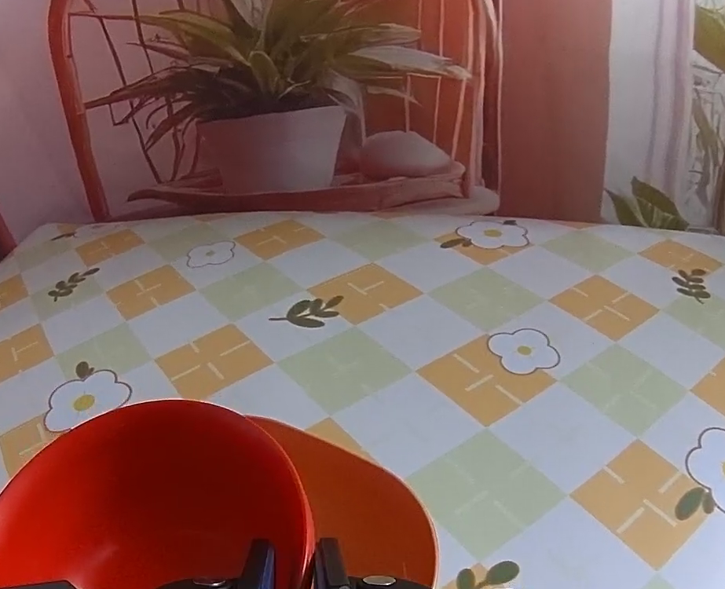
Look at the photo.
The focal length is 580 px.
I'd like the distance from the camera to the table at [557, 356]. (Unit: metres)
about 0.330 m

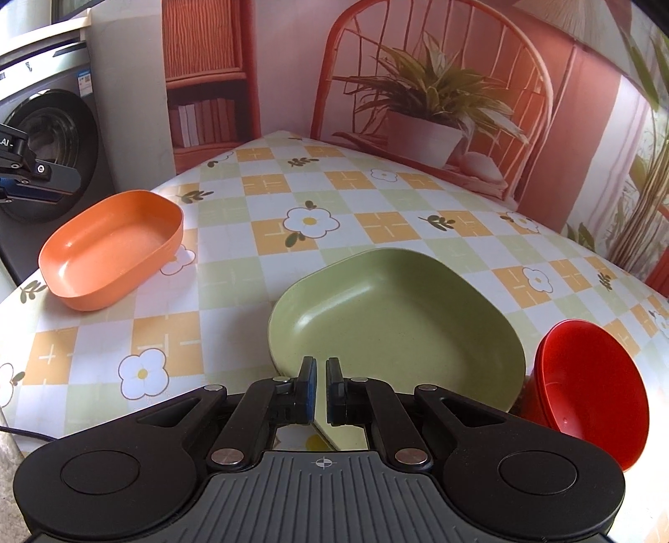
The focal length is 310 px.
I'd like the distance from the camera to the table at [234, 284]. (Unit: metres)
about 0.251 m

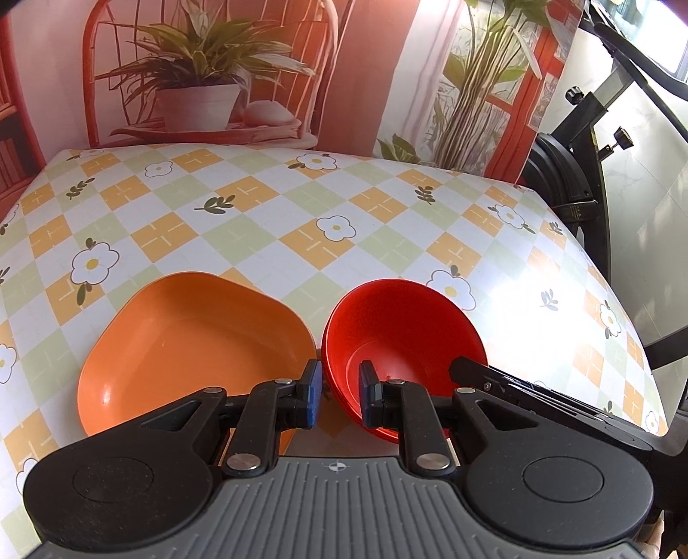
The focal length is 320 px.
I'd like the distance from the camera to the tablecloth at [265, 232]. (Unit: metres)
about 0.322 m

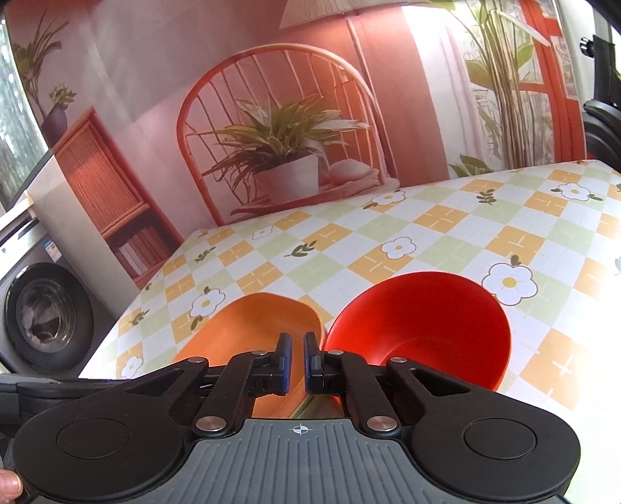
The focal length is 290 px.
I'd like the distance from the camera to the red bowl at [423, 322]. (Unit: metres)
about 0.203 m

